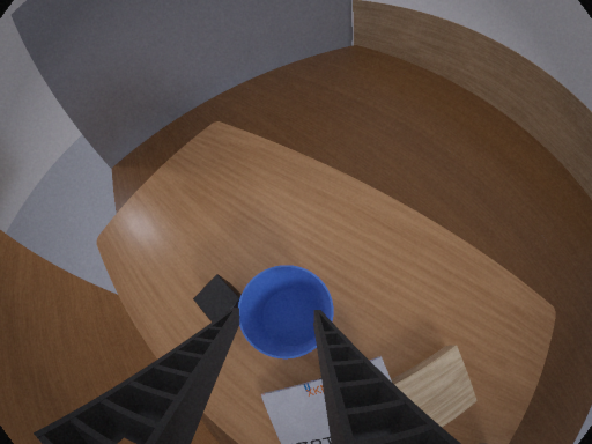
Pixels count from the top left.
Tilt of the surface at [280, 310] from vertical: 90 deg
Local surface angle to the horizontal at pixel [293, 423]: 13 deg
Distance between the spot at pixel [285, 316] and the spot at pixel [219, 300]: 2.4 inches
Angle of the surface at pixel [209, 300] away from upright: 90 deg
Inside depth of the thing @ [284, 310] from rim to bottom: 1.8 inches
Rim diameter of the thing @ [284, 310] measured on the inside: 2.7 inches
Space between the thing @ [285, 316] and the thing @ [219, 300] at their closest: 0.3 inches
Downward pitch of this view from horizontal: 59 deg
